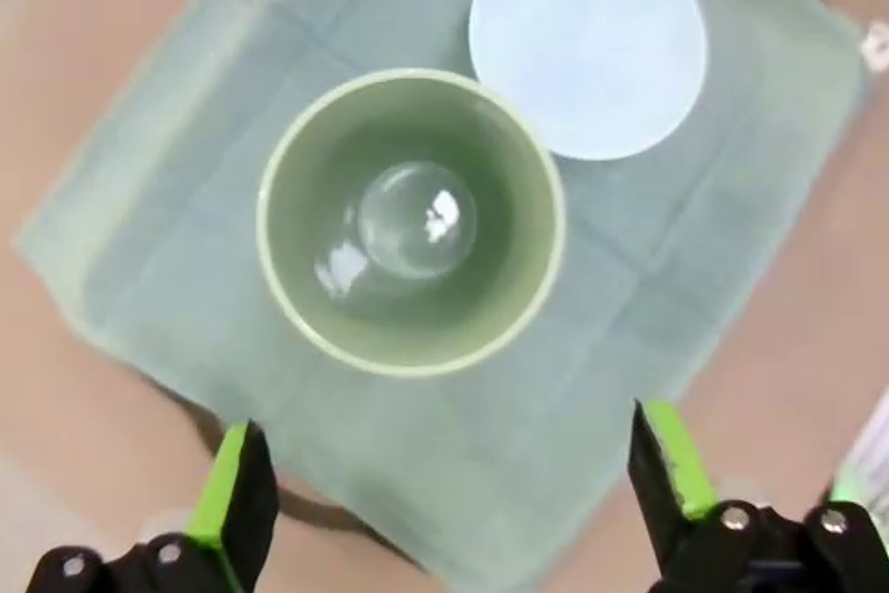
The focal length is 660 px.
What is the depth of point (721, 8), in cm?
33.5
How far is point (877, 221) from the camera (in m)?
0.343
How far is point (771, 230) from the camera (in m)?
0.321
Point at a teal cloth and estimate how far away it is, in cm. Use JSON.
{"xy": [481, 468], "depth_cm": 33.7}
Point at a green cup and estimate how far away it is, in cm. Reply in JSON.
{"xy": [411, 208], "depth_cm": 33.2}
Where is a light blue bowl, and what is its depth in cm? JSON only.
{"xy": [586, 20], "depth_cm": 29.1}
